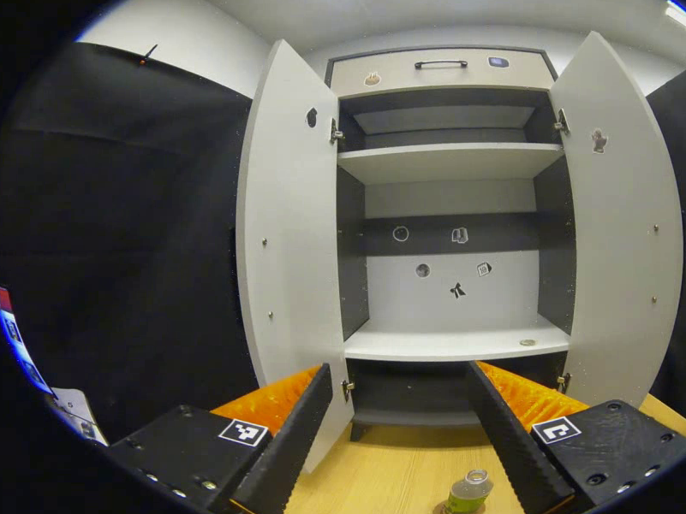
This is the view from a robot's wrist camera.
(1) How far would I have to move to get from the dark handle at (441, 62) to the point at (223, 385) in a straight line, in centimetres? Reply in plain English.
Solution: About 139.4cm, straight-line.
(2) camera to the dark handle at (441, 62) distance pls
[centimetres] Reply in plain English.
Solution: Somewhere near 41.0cm.
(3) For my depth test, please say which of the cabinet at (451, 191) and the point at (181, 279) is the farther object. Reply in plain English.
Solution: The farther one is the point at (181, 279).
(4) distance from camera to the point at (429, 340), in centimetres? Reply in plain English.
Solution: 55.1cm from the camera.
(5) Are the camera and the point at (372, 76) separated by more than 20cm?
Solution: Yes.
